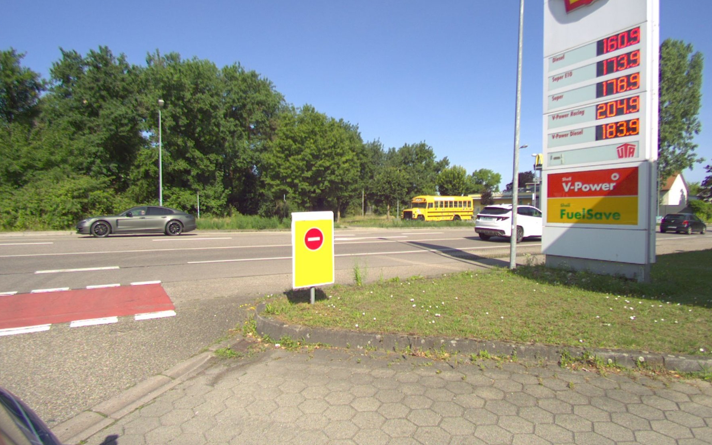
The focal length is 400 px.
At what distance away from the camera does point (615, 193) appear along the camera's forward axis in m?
7.77

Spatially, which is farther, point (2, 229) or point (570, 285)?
point (2, 229)

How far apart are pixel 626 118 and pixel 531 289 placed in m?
3.69

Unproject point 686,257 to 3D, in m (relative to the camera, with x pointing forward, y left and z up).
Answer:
(12.05, -9.64, -1.00)

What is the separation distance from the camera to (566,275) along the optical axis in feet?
26.3

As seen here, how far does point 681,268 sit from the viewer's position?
9.64 meters

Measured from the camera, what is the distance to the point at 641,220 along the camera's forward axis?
737 cm

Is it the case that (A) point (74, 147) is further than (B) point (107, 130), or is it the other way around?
(B) point (107, 130)

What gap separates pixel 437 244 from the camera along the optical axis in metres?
15.9

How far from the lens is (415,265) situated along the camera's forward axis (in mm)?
10520

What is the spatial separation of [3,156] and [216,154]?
14652 mm

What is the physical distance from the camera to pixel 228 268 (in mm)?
9049

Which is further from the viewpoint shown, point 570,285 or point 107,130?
point 107,130

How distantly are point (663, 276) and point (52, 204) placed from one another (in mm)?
29412

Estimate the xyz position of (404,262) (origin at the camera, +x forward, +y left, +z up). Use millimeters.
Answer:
(10987, -1320, -1048)

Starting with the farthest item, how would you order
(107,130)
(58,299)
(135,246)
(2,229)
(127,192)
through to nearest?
(127,192), (107,130), (2,229), (135,246), (58,299)

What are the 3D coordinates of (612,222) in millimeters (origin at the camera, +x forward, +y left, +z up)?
(7852, -4906, 4)

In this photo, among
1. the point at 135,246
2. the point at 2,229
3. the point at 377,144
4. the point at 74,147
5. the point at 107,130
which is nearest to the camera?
the point at 135,246

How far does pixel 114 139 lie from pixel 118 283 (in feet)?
95.3

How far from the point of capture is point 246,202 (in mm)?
42364

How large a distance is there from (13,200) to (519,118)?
28481 millimetres

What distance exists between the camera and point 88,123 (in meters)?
32.3

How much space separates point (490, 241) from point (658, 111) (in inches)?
424
